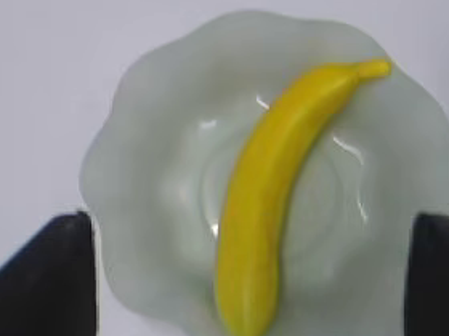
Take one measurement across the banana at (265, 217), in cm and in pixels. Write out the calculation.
Real span ≈ 16.4 cm
Edge pixels: (220, 314), (339, 62)
Apparent span = √((339 − 220)² + (314 − 62)²) = 279 px
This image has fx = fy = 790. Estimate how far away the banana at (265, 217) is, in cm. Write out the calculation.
Depth = focal length × real span ÷ apparent span = 790 × 16.4 ÷ 279 = 46.4 cm
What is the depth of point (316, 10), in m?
0.556
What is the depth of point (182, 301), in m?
0.451
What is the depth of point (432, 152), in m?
0.467
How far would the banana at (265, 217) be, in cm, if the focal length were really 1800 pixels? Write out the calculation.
Depth = focal length × real span ÷ apparent span = 1800 × 16.4 ÷ 279 = 105.8 cm
